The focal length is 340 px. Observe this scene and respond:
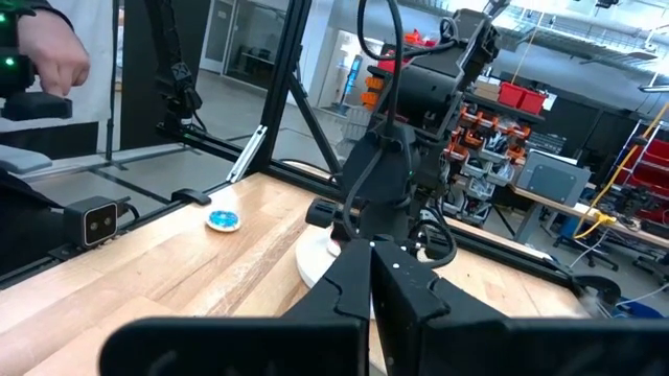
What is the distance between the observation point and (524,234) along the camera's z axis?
2.434 meters

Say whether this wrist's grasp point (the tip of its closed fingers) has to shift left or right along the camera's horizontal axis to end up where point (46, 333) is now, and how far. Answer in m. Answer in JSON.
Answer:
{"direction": "left", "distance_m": 0.247}

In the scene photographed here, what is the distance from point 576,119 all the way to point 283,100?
3.944 metres

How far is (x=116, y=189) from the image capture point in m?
2.156

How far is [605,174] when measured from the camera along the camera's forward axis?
11.449ft

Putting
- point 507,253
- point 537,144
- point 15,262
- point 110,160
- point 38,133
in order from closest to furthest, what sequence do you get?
point 15,262, point 507,253, point 38,133, point 110,160, point 537,144

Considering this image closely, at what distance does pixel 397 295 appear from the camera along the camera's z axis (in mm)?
73

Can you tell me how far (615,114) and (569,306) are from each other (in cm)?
398.5

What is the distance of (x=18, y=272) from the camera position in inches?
12.65

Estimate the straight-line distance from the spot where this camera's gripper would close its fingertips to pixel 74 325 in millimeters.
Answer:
310

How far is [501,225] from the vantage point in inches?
127.18

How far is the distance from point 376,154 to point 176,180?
2.582 m

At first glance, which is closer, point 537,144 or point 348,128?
point 348,128

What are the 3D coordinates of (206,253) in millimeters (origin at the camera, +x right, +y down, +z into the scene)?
(-169, 82, 437)

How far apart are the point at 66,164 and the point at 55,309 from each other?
95.36 inches

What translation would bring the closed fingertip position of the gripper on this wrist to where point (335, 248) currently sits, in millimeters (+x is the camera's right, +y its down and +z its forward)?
(-13, 72, 420)

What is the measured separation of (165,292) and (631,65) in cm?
539.9

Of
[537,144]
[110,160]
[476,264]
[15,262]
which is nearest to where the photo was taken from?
[15,262]

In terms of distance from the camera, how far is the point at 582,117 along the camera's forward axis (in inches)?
140.50

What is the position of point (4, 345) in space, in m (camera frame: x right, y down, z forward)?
(-0.252, 0.118, 0.256)

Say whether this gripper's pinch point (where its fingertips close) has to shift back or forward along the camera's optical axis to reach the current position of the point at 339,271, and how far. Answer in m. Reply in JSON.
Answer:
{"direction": "back", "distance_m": 0.031}

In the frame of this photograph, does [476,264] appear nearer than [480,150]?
Yes

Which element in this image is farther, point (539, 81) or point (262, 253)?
point (539, 81)

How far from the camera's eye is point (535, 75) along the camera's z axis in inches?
167.44

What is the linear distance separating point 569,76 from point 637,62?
0.687m

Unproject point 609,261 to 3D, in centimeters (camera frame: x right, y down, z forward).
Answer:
(277.4, 72.5, 339.6)

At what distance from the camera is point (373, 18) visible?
442.8 centimetres
